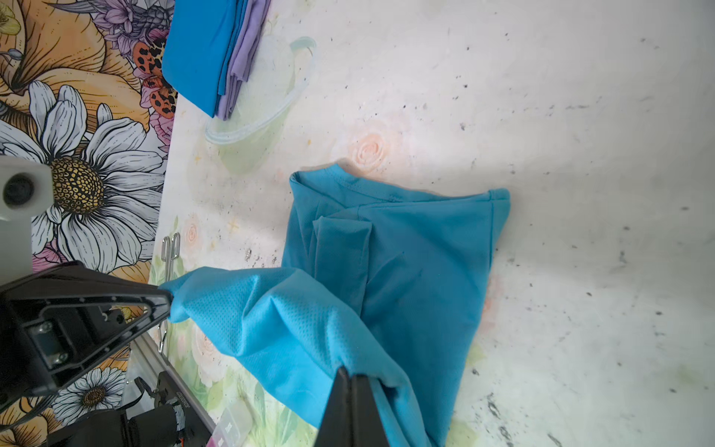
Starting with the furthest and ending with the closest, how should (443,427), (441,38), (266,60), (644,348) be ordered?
1. (266,60)
2. (441,38)
3. (443,427)
4. (644,348)

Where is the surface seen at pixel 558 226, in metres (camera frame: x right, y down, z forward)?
(0.132, -0.006, 0.159)

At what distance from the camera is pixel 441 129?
0.207m

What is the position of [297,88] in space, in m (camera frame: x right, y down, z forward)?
(-0.068, -0.174, 0.317)

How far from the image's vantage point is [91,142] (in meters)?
0.499

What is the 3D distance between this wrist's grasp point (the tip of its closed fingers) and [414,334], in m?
0.118

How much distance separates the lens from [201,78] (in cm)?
39.5

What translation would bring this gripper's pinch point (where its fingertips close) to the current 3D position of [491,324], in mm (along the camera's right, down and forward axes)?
(100, 8, 82)

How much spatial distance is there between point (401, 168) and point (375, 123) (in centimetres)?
5.4

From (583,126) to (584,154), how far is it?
1.6 cm

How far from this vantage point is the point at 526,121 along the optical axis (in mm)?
173

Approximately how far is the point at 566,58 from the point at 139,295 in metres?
0.320

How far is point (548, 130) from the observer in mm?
166

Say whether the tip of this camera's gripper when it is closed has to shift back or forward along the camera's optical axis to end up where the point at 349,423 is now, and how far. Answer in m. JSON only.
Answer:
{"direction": "back", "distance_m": 0.029}

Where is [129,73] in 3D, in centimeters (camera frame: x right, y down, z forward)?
(-46.3, -31.9, 52.5)

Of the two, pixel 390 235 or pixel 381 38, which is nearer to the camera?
pixel 390 235

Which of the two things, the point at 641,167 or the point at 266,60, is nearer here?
the point at 641,167

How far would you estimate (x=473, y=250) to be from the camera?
17.8 centimetres

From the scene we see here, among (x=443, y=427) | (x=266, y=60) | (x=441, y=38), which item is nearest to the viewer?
(x=443, y=427)

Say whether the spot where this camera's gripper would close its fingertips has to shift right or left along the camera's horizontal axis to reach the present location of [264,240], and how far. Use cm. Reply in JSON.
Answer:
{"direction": "left", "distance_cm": 11.3}

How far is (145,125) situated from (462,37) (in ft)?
2.165

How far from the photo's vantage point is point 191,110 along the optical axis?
1.642ft

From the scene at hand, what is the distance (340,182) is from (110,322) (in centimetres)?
21.7

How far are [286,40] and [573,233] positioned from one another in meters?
0.381

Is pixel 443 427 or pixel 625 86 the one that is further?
pixel 443 427

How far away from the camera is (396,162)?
229 mm

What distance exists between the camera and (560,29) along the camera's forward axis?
0.545 feet
